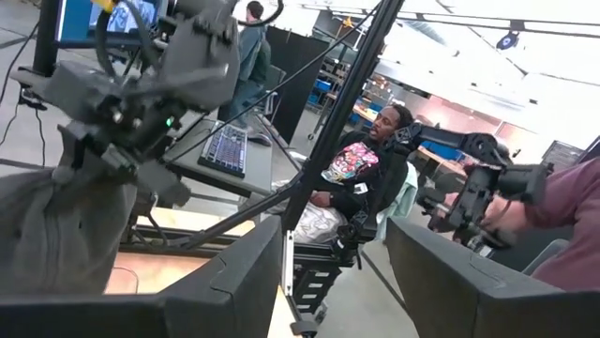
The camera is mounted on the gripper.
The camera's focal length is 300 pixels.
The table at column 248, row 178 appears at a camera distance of 103.6 centimeters.
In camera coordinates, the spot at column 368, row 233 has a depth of 88.0 centimeters.
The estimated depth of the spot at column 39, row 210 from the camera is 28.3 centimeters.
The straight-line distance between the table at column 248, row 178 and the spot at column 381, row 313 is 178.0 centimeters.
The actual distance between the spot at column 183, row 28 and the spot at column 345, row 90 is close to 45.7 centimeters.
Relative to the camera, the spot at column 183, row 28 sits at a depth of 23.8 centimeters.
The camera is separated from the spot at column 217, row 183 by 99.8 centimeters.
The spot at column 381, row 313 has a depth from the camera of 226.4 centimeters.
